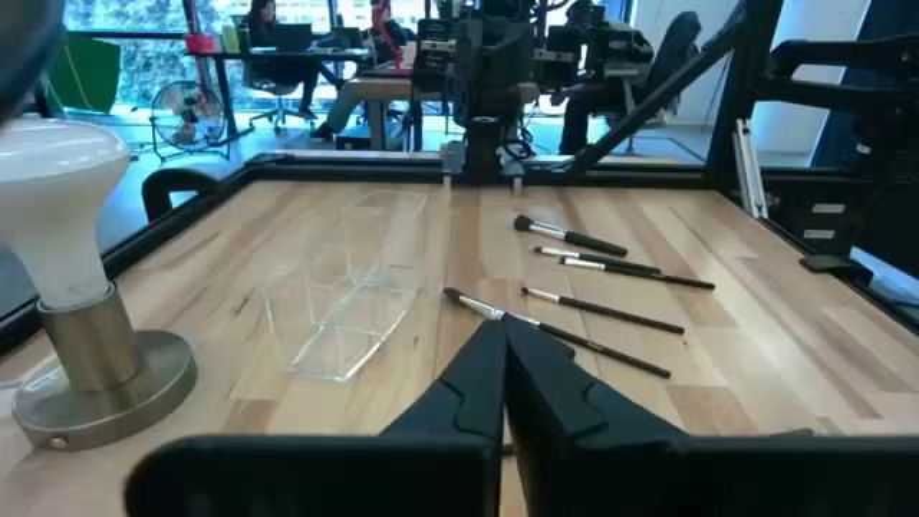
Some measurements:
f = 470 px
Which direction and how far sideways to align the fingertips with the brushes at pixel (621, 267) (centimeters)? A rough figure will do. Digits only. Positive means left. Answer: -15
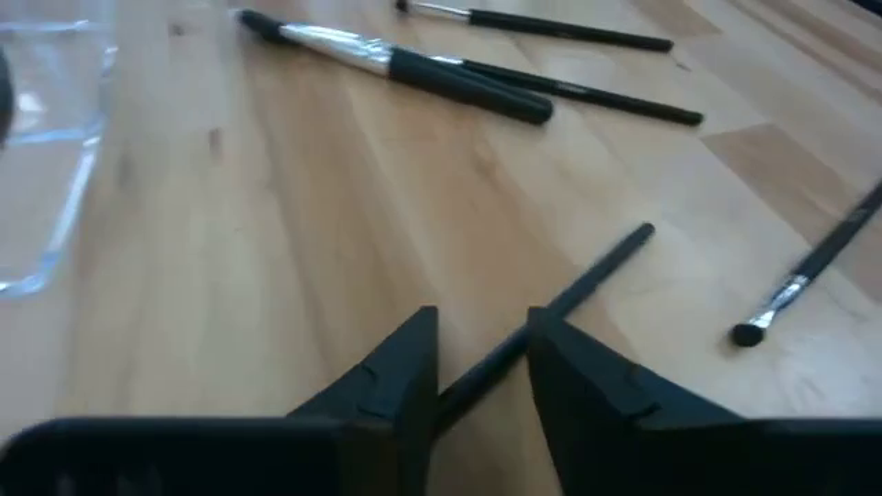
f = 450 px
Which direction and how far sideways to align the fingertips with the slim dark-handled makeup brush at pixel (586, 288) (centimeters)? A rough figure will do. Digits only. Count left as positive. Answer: -3
